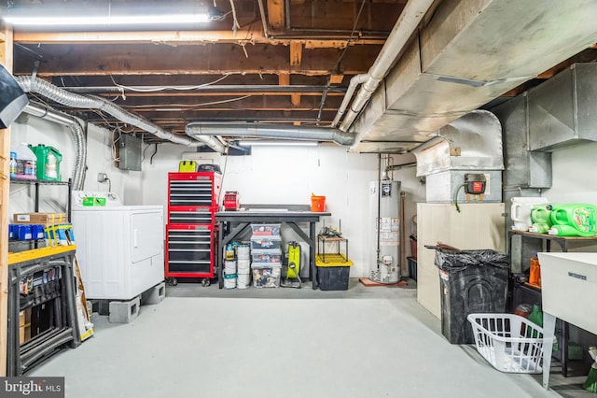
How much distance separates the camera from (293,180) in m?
5.22

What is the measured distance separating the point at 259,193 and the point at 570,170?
14.0 feet

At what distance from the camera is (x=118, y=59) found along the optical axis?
2480 millimetres

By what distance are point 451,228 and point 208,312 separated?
10.1 feet

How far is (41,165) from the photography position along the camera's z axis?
106 inches

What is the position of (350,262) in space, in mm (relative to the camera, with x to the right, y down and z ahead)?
(815, 1005, 4258)

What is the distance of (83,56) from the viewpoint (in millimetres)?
2488

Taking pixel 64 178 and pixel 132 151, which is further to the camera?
pixel 132 151

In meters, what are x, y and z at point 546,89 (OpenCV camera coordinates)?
(2.35, -1.04, 2.57)

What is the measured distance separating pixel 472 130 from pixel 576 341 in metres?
2.22

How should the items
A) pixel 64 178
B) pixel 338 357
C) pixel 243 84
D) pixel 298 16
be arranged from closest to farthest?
1. pixel 298 16
2. pixel 338 357
3. pixel 243 84
4. pixel 64 178

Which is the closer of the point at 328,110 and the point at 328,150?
the point at 328,110

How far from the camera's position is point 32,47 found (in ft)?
7.91

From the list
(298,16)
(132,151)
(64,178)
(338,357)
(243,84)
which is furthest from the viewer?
(132,151)

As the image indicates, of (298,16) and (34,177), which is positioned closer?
(298,16)

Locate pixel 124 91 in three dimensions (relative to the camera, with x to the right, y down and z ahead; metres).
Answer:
(-1.91, -1.18, 2.97)

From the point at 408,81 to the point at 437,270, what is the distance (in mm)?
2319

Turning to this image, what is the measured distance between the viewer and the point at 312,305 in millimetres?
3639

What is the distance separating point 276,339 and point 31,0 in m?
3.24

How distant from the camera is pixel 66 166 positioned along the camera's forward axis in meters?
3.51

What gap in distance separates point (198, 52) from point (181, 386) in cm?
276

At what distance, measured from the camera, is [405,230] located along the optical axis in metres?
5.16

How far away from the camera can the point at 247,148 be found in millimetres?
5176
